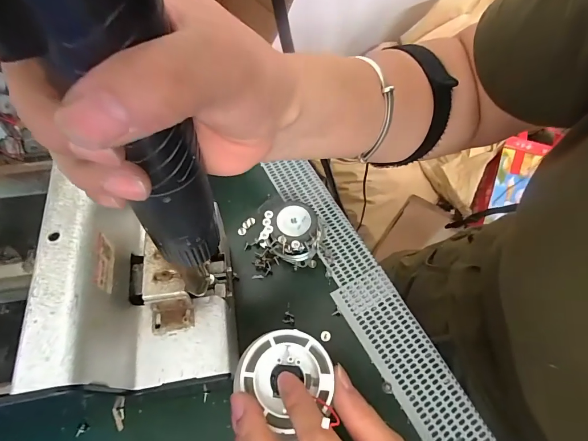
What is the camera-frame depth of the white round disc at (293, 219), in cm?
30.8
